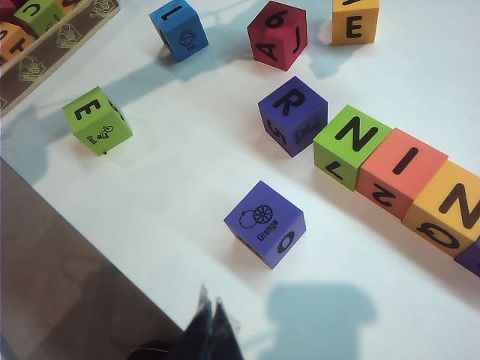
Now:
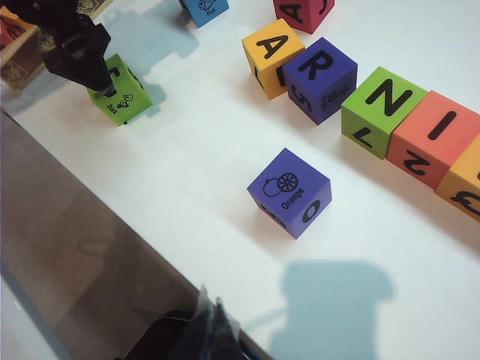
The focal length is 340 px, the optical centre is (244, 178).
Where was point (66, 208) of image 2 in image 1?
[42, 234]
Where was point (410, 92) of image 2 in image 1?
[376, 129]
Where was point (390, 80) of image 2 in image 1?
[357, 118]
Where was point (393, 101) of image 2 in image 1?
[360, 137]
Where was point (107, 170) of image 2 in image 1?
[85, 200]
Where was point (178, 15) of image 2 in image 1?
[159, 50]
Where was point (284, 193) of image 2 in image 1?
[260, 224]
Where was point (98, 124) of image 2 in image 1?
[77, 154]
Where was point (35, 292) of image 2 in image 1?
[7, 322]
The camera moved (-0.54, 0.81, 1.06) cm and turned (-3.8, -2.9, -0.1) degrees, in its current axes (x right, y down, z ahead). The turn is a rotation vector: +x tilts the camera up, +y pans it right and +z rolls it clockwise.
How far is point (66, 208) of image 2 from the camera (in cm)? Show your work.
In image 1: (42, 234)
Lens distortion: small
Without the rotation = (42, 234) rotated by (3.8, 2.9, 0.1) degrees = (66, 209)
Disparity in y = 209 - 208 = 1 px, too small to triangulate
Depth by eye ~ 137.9 cm
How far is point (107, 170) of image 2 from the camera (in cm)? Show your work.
In image 1: (85, 200)
Lens distortion: small
Without the rotation = (85, 200) rotated by (3.8, 2.9, 0.1) degrees = (106, 177)
Disparity in y = 177 - 170 = 7 px, too small to triangulate
Depth by eye ~ 41.6 cm
